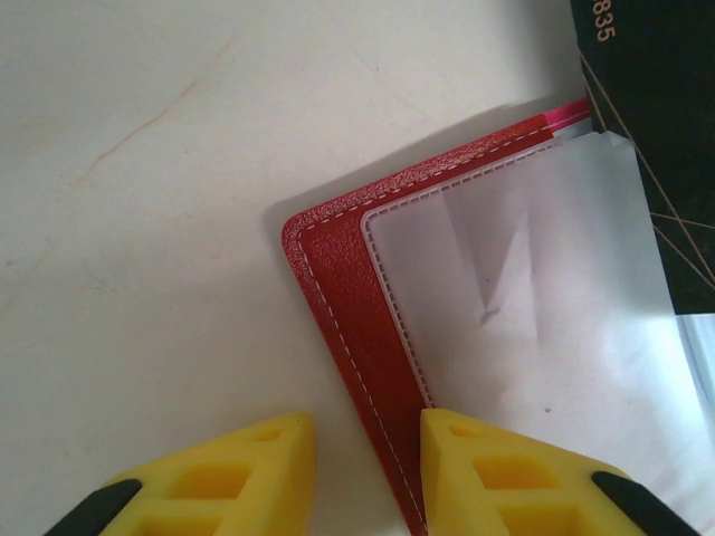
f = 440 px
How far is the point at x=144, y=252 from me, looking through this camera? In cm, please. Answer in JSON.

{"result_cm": 8.4}

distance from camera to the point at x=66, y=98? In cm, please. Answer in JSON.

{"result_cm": 8.0}

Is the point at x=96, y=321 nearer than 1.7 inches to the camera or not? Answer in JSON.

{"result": false}

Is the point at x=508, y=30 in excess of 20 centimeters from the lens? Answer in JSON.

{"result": false}

